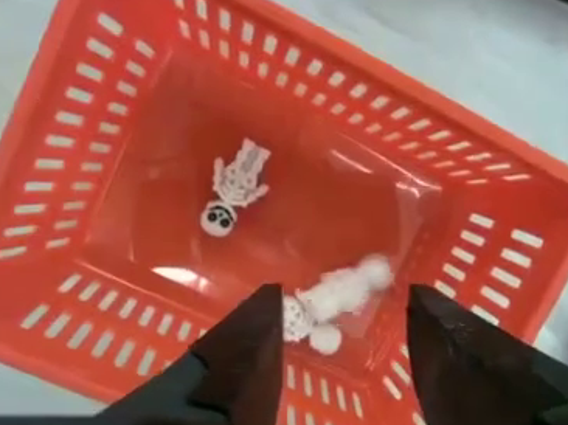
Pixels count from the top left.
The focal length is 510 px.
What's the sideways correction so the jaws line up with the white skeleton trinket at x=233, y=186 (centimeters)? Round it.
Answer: left 4 cm
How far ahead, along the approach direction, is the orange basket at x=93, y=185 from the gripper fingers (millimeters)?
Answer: 66 mm
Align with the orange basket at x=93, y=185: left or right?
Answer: left
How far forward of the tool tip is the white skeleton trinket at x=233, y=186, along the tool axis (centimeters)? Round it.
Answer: 7 cm
